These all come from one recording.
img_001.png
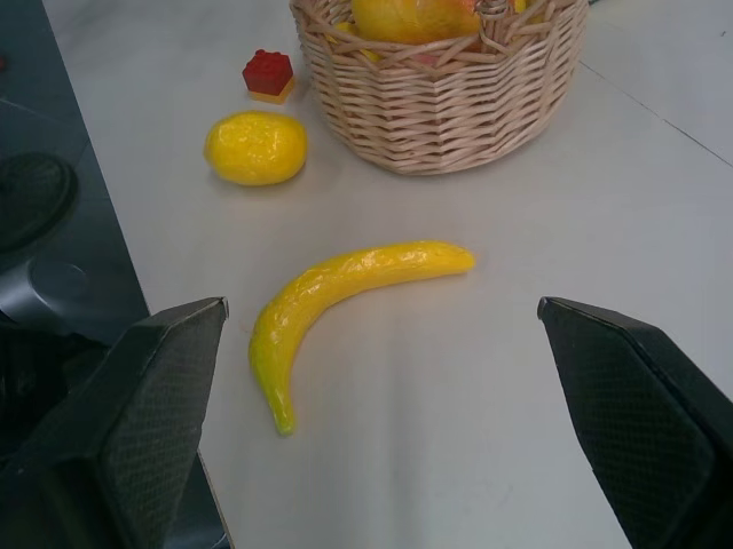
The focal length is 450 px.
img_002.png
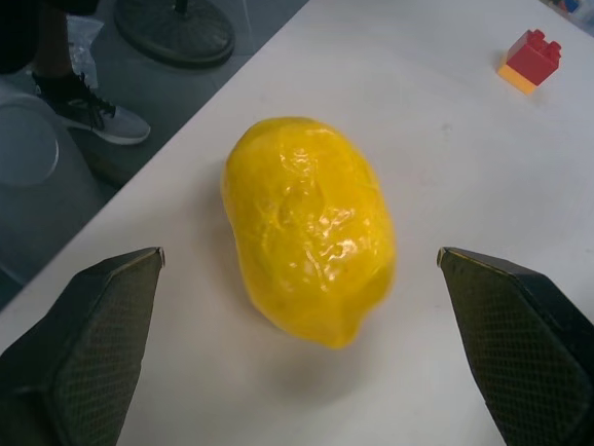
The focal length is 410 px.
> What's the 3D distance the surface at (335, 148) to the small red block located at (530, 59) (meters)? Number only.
0.260
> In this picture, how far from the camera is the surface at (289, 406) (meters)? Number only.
0.137
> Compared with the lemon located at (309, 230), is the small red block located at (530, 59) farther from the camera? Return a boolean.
True
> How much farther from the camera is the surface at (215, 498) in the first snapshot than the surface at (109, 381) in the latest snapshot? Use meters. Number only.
0.171
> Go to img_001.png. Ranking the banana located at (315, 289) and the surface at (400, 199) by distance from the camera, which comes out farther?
surface at (400, 199)
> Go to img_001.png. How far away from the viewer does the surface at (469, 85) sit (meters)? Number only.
0.260
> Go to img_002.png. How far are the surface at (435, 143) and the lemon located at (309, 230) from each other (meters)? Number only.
0.166
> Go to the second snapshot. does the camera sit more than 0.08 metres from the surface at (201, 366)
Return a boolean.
True
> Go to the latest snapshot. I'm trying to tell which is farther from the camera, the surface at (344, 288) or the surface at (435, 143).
surface at (435, 143)
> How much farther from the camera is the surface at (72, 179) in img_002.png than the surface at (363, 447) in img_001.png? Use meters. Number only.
0.053
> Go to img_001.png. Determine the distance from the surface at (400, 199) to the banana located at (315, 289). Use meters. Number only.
0.106
